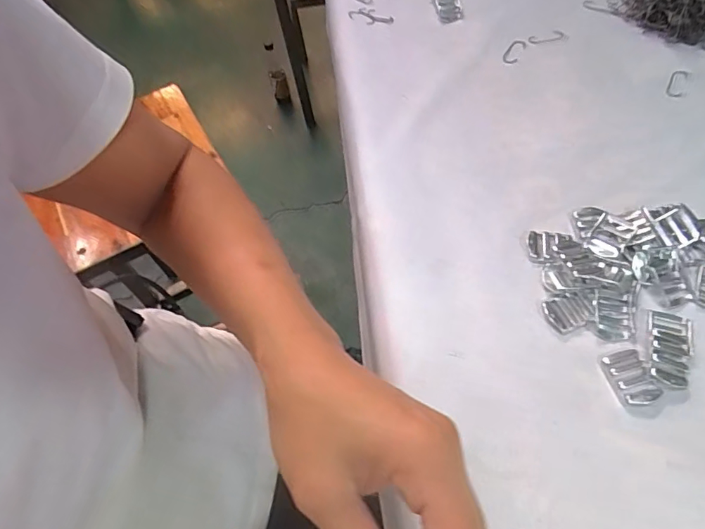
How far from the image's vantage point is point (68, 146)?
235mm

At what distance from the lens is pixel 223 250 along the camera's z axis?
0.28m

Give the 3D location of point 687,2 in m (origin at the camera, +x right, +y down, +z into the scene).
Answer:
(0.367, -0.287, 0.507)

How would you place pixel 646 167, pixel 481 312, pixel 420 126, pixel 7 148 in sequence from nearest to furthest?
pixel 7 148
pixel 481 312
pixel 646 167
pixel 420 126

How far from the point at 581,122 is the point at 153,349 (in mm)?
440

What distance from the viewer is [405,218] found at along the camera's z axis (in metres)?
0.43

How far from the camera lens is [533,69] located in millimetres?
526

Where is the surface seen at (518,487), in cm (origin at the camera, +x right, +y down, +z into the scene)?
(11.0, 14.7, 31.5)

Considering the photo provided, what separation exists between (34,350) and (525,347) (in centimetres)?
31.0

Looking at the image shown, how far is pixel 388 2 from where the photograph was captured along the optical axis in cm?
61.1

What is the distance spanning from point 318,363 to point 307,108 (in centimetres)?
154.8

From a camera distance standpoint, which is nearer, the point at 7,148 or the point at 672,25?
the point at 7,148

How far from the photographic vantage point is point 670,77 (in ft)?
1.63

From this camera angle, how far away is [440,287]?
39.8 centimetres

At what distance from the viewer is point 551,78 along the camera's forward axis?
0.51m

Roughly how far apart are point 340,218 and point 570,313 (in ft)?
3.59

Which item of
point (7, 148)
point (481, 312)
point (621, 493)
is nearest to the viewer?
point (7, 148)

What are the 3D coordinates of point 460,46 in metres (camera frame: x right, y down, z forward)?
(0.126, -0.253, 0.556)

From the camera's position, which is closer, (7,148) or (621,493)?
(7,148)

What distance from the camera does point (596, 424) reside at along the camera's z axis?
0.33 meters

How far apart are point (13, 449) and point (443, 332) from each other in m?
0.27

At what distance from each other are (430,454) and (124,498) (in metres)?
0.19

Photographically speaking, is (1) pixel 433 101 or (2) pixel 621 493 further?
(1) pixel 433 101
